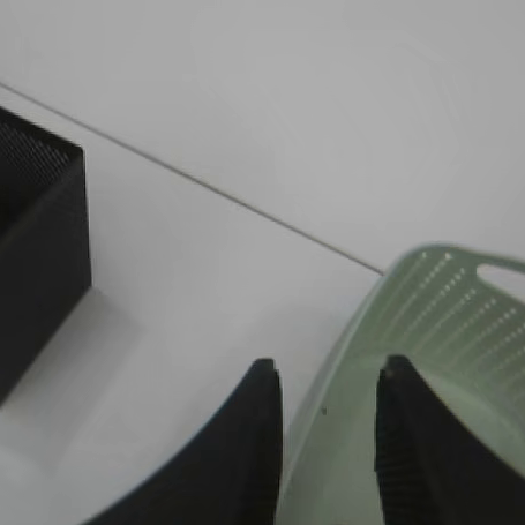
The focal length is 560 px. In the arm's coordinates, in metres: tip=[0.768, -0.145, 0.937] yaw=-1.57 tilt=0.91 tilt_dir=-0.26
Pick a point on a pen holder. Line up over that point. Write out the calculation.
Pen holder: at (19, 255)
Spot straight below the gripper: (208, 454)
Offset right in the picture ≈ -0.078 m
Offset up in the picture ≈ 0.052 m
Picture right, in the arm's axes = (cos(yaw), sin(yaw)) = (cos(-1.57), sin(-1.57)) = (0.001, -1.000)
Picture up, in the arm's axes = (-sin(yaw), cos(yaw)) = (1.000, 0.001)
Move = offset right × picture right + offset up × picture up = -0.078 × (0.001, -1.000) + 0.052 × (1.000, 0.001) = (0.052, 0.078) m
Target = tip + move = (0.768, -0.145) + (0.052, 0.078) = (0.820, -0.067) m
Distance to move = √(0.052² + 0.078²) = 0.094 m
Lined up already (within 0.02 m)? 0.094 ≥ 0.02, so no
